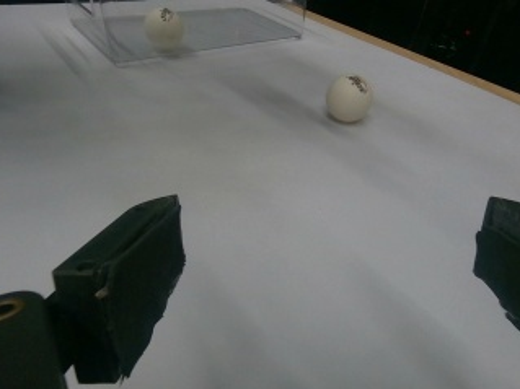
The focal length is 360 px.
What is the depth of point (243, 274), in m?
0.178
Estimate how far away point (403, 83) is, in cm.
39.7
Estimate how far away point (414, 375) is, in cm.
14.7
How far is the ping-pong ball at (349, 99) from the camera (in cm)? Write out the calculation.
Real span ≈ 3.7 cm
Opposite edges: (349, 75), (349, 121)
Span in the image = 121 - 75 = 46 px
Depth = focal length · real span / span in the image = 360 · 3.7 / 46 = 29.0 cm
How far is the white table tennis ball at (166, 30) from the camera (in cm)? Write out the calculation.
Real span ≈ 3.8 cm
Opposite edges: (145, 30), (183, 30)
Span in the image = 183 - 145 = 38 px
Depth = focal length · real span / span in the image = 360 · 3.8 / 38 = 36.0 cm
